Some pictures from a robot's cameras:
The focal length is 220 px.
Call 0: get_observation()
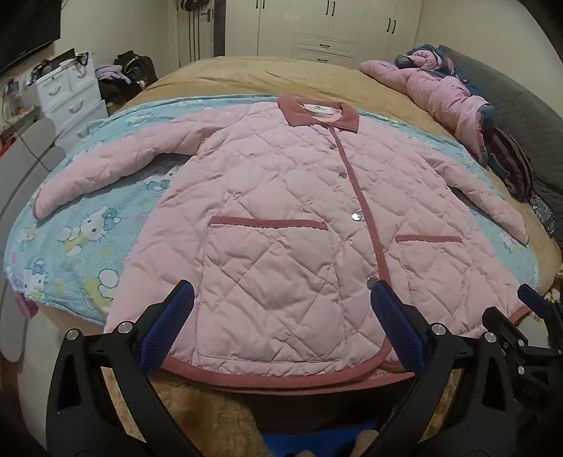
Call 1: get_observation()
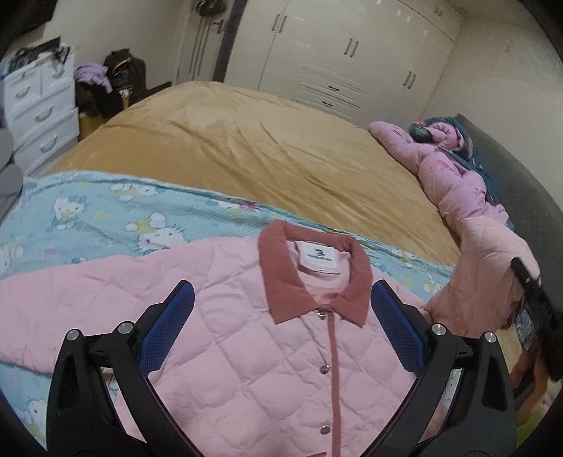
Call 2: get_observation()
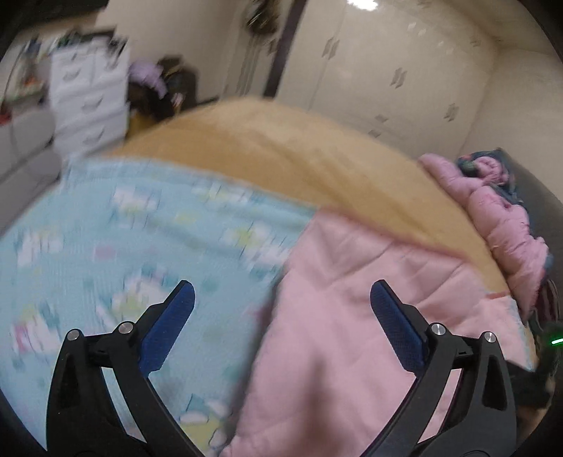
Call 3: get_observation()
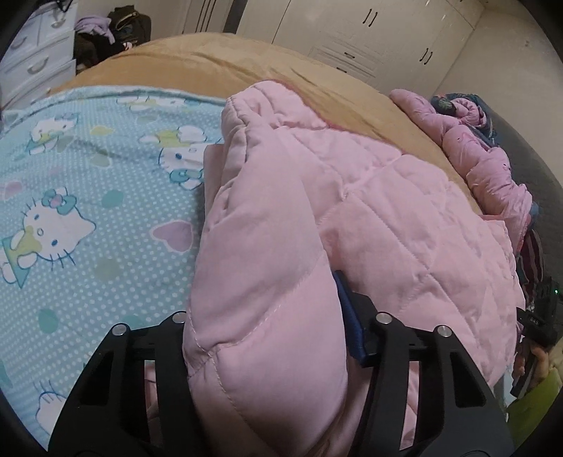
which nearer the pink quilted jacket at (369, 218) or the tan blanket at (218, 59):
the pink quilted jacket
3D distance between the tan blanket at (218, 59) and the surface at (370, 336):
687 millimetres
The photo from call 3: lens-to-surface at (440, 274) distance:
110 millimetres
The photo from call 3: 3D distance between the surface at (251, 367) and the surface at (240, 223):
52 millimetres
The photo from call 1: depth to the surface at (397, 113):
2146 millimetres
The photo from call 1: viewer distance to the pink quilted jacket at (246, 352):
258 millimetres
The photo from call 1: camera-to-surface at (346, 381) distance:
262 millimetres
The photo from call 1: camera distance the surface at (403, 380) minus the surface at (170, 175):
-222 millimetres
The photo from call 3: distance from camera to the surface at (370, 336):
69 millimetres
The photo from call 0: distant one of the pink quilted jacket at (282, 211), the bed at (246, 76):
the bed
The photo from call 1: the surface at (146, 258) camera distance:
290 millimetres
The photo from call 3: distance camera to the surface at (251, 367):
54 millimetres
